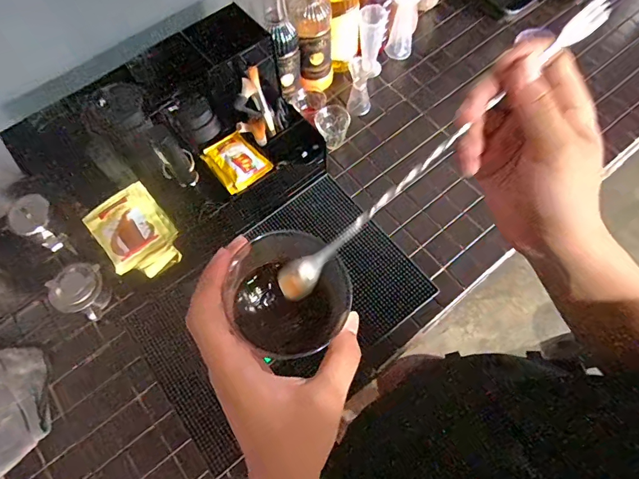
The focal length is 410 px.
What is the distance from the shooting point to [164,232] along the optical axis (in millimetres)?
591

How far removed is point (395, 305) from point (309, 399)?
447mm

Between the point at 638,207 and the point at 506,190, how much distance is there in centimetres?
165.2

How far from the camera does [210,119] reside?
0.667 meters

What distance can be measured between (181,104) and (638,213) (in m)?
1.669

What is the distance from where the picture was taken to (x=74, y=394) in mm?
641

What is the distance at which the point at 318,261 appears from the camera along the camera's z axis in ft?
0.806

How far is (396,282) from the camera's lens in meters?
0.676

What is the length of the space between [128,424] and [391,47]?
855 millimetres

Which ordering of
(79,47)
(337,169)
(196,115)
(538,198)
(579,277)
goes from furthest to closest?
(79,47) → (337,169) → (196,115) → (579,277) → (538,198)

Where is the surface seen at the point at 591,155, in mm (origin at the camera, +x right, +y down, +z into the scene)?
(159, -49, 237)

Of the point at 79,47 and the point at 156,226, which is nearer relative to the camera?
the point at 156,226

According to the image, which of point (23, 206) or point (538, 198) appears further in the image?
point (23, 206)

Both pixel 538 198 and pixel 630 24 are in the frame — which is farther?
pixel 630 24

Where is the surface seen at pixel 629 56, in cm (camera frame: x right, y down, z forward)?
(64.0, -37.8, 83.9)

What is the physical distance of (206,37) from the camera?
63.0 centimetres

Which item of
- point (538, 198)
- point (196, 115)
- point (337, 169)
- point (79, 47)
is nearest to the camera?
point (538, 198)

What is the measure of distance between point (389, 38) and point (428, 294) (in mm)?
545

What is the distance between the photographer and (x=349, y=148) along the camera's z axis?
794mm

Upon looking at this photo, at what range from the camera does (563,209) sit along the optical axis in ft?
0.811

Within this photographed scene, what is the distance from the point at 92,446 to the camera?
606 millimetres

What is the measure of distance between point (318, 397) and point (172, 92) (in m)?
0.551

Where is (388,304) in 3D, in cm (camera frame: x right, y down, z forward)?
(11.4, 10.8, 67.4)
